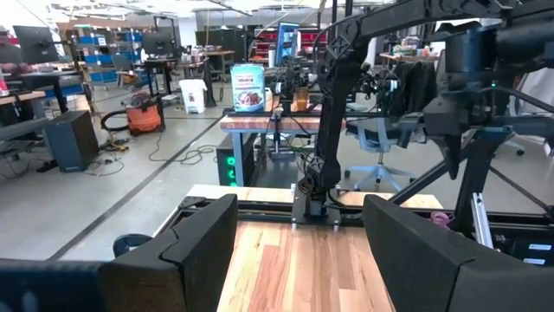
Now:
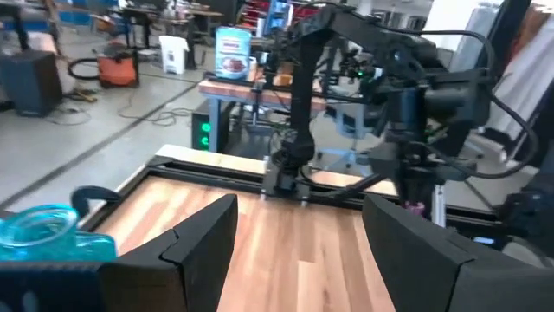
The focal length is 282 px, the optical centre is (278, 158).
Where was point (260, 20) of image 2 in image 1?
[270, 51]
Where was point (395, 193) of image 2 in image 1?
[430, 206]
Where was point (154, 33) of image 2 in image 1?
[174, 78]
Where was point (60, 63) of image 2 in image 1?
[94, 119]
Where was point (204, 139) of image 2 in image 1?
[231, 173]
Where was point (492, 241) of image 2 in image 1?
[550, 247]
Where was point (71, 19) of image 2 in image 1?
[100, 78]
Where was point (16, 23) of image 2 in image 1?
[55, 90]
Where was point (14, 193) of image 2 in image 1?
[61, 247]
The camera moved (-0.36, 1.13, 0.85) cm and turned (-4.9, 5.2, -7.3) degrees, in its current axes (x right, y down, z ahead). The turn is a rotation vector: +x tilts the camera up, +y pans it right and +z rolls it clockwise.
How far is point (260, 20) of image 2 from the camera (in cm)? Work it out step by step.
In image 1: (270, 51)
Lens distortion: small
Corrected for the turn = (270, 51) rotated by (4.9, -5.2, 7.3) degrees = (259, 20)
Shift in x = 259 - 260 = -1 px, too small to triangulate
Estimated depth: about 315.0 cm
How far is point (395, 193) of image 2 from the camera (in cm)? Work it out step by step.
In image 1: (430, 206)
Lens distortion: small
Corrected for the turn = (430, 206) rotated by (4.9, -5.2, 7.3) degrees = (391, 196)
Shift in x = 391 - 395 = -4 px, too small to triangulate
Estimated depth: about 81.5 cm
